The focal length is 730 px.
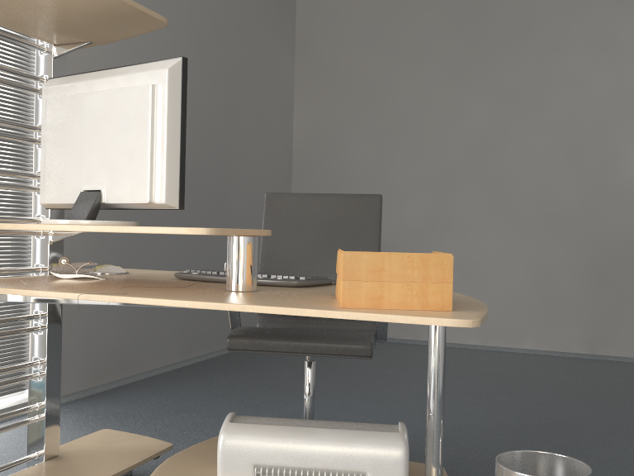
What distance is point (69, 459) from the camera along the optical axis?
7.57ft

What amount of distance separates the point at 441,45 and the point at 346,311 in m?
4.92

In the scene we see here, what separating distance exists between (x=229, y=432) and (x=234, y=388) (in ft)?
8.07

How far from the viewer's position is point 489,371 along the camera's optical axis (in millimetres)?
4896

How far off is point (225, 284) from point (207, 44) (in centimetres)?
327

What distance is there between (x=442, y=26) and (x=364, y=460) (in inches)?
195

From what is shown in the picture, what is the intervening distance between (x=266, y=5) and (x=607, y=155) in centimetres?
285

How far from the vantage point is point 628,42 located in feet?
18.1

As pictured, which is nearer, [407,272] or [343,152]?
[407,272]

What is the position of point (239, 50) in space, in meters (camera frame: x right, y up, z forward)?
(-0.57, 1.39, 5.40)

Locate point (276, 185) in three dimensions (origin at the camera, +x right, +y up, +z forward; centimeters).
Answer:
(-34, 44, 612)

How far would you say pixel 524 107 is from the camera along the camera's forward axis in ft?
18.9

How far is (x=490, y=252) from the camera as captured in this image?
19.2ft

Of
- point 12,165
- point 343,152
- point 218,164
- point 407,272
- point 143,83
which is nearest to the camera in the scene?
point 407,272

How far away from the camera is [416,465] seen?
1939 mm

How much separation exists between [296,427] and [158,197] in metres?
0.64

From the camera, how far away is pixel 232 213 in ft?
17.6

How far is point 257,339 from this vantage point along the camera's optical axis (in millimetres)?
2408

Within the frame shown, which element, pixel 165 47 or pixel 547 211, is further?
pixel 547 211

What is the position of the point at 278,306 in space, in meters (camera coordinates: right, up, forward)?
(-0.08, -0.14, 1.51)

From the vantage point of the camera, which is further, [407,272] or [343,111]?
[343,111]

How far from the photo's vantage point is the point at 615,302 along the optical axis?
18.1 ft

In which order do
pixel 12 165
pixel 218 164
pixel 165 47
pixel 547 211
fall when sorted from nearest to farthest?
pixel 12 165 → pixel 165 47 → pixel 218 164 → pixel 547 211
